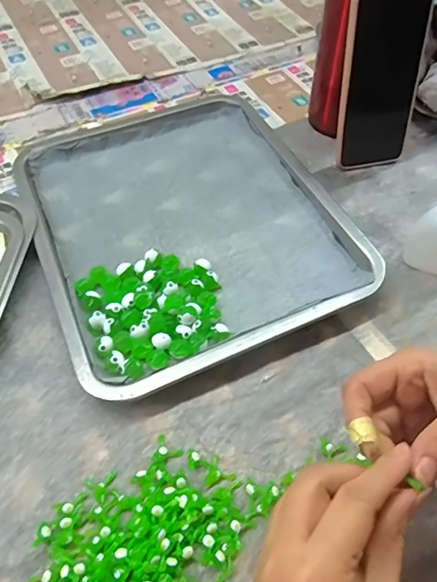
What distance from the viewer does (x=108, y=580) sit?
267mm

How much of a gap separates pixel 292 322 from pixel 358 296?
2.30 inches

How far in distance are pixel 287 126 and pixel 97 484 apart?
0.424m

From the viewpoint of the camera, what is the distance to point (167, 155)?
493mm

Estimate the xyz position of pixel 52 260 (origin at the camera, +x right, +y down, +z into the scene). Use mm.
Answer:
(-140, -26, 397)

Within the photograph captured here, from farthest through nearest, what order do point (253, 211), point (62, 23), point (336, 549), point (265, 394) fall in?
point (62, 23) > point (253, 211) > point (265, 394) > point (336, 549)

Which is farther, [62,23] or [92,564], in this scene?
[62,23]

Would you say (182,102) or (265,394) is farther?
(182,102)

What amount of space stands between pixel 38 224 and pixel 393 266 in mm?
321

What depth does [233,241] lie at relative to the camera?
0.428 metres

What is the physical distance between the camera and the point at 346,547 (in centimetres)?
18.7

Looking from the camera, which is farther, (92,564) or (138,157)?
(138,157)

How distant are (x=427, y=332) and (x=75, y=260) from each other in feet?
1.007

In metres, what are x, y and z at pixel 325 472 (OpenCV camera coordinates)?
(0.052, 0.088, 0.220)

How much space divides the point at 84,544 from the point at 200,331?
0.159 m

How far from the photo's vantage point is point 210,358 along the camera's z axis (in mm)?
343

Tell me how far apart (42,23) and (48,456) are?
613 mm

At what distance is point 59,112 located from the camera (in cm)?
54.8

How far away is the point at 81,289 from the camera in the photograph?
1.267 feet

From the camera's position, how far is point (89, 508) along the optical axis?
0.978 ft

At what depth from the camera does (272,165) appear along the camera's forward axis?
47.3cm

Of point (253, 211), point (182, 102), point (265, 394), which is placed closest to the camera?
point (265, 394)

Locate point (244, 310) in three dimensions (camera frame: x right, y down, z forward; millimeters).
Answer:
(22, 16, 384)
